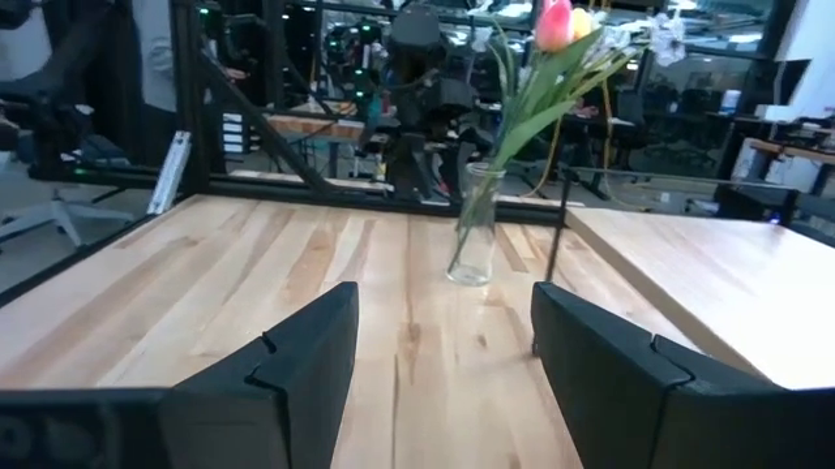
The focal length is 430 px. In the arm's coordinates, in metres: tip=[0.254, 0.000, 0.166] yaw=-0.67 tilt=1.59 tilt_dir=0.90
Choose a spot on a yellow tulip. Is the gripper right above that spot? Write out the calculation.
Yellow tulip: pixel (581, 24)
Going straight down, the gripper lands: below the picture
Gap right in the picture ~ 0.132 m
Gap up in the picture ~ 0.321 m
Picture right, in the arm's axes = (cos(yaw), sin(yaw)) = (cos(-0.67), sin(-0.67)) = (0.784, -0.621)
Picture up, in the arm's axes = (-sin(yaw), cos(yaw)) = (0.621, 0.784)
Move = gap right * picture right + gap up * picture up = 0.132 * (0.784, -0.621) + 0.321 * (0.621, 0.784) = (0.303, 0.170) m
Target = tip + move = (0.254, 0.000) + (0.303, 0.170) = (0.557, 0.170) m
Length of the move = sqrt(0.303**2 + 0.170**2) = 0.347 m
Lined up (within 0.02 m)? 0.347 >= 0.02, so no
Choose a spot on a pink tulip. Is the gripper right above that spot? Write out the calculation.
Pink tulip: pixel (555, 31)
Going straight down, the gripper lands: below the picture
Gap right in the picture ~ 0.109 m
Gap up in the picture ~ 0.318 m
Picture right, in the arm's axes = (cos(yaw), sin(yaw)) = (cos(-0.67), sin(-0.67)) = (0.784, -0.621)
Picture up, in the arm's axes = (-sin(yaw), cos(yaw)) = (0.621, 0.784)
Move = gap right * picture right + gap up * picture up = 0.109 * (0.784, -0.621) + 0.318 * (0.621, 0.784) = (0.283, 0.182) m
Target = tip + move = (0.254, 0.000) + (0.283, 0.182) = (0.537, 0.182) m
Length of the move = sqrt(0.283**2 + 0.182**2) = 0.336 m
Lined up (within 0.02 m)? 0.336 >= 0.02, so no
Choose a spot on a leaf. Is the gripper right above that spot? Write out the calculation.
Leaf: pixel (523, 132)
Going straight down, the gripper lands: below the picture
Gap right in the picture ~ 0.103 m
Gap up in the picture ~ 0.356 m
Picture right, in the arm's axes = (cos(yaw), sin(yaw)) = (cos(-0.67), sin(-0.67)) = (0.784, -0.621)
Picture up, in the arm's axes = (-sin(yaw), cos(yaw)) = (0.621, 0.784)
Move = gap right * picture right + gap up * picture up = 0.103 * (0.784, -0.621) + 0.356 * (0.621, 0.784) = (0.302, 0.215) m
Target = tip + move = (0.254, 0.000) + (0.302, 0.215) = (0.556, 0.215) m
Length of the move = sqrt(0.302**2 + 0.215**2) = 0.371 m
Lined up (within 0.02 m)? 0.371 >= 0.02, so no
